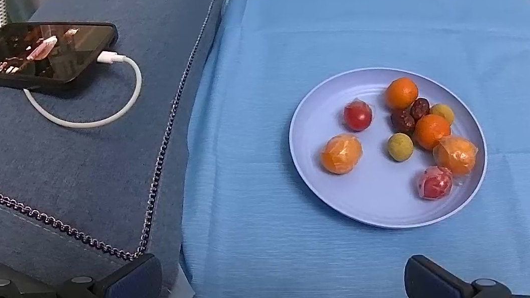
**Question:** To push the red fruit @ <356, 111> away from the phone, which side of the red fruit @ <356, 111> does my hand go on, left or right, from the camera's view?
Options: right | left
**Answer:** left

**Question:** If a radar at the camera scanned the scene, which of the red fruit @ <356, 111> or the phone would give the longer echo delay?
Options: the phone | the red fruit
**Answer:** the red fruit

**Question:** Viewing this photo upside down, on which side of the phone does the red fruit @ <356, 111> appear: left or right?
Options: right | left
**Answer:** left

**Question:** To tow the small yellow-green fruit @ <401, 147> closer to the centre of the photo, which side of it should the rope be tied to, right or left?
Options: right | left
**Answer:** left

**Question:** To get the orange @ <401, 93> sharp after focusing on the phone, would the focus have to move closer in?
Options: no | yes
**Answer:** no

